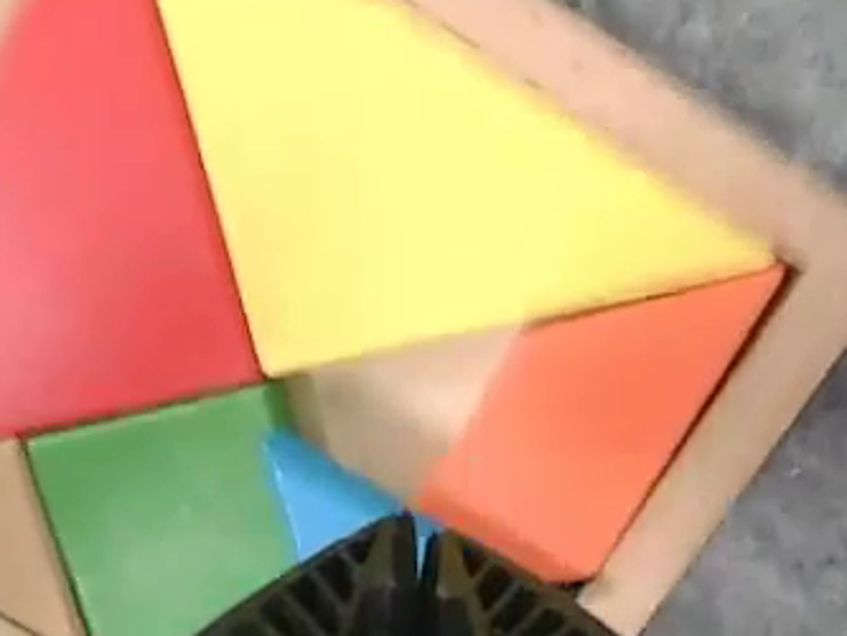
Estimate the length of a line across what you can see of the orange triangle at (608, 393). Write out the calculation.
Actual span ≈ 2.6 cm
Edge pixels: (517, 334), (681, 441)
Span in the image = √((681 - 517)² + (441 - 334)²) = 196 px
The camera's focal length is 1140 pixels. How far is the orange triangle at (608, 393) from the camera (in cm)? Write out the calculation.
Distance from the camera = focal length · actual span / span in the image = 1140 · 2.6 / 196 = 15.1 cm
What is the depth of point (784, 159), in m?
0.143
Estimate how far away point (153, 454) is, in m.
0.155
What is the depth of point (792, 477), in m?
0.161
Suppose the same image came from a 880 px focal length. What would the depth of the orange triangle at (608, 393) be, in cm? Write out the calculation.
Distance from the camera = focal length · actual span / span in the image = 880 · 2.6 / 196 = 11.7 cm
